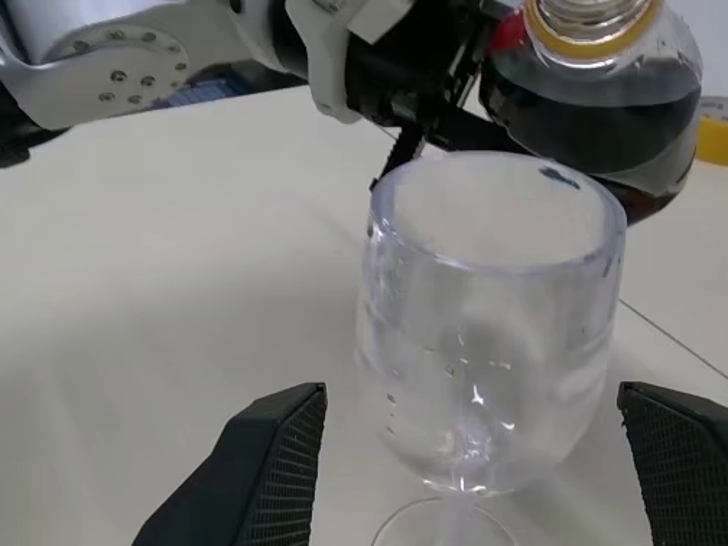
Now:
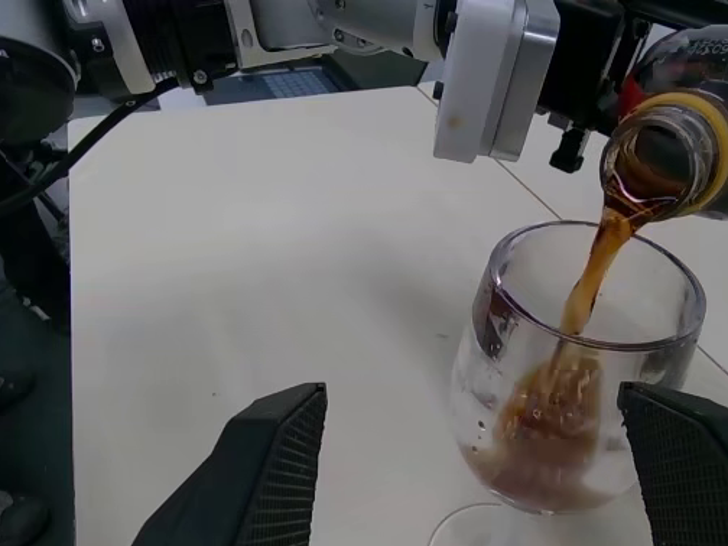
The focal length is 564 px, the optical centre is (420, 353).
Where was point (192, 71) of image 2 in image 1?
moved
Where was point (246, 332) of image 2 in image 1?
[150, 354]
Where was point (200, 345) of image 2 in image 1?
[97, 374]
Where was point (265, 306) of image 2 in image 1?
[170, 324]
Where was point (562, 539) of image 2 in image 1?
[515, 525]
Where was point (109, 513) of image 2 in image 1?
out of view
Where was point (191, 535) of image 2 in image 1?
on the gripper
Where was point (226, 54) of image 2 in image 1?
moved
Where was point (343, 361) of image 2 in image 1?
[260, 370]
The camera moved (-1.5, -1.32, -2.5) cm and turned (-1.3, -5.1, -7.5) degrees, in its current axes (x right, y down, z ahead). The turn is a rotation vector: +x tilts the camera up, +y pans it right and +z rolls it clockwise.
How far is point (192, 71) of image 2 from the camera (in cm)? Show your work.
Match in image 1: it moved, so can't triangulate
Depth ~ 26.1 cm
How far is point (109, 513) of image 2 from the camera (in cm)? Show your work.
Match in image 1: out of view, so can't triangulate
Depth ~ 27.7 cm
